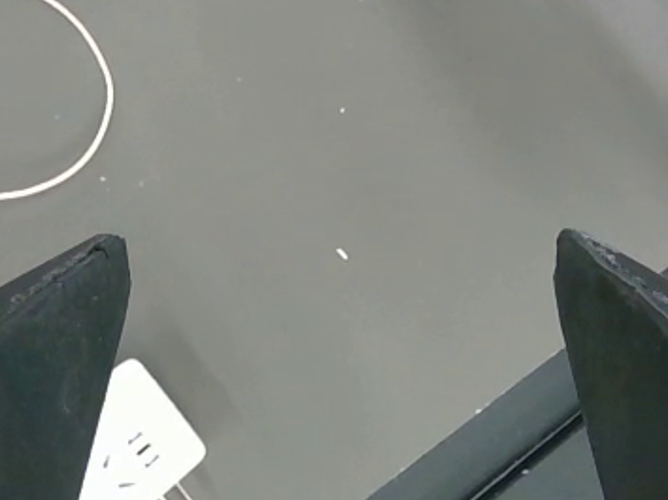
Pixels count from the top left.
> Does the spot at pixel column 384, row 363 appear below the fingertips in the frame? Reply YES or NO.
YES
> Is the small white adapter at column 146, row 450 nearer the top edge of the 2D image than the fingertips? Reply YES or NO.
NO
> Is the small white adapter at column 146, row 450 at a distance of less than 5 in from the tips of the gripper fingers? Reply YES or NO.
NO
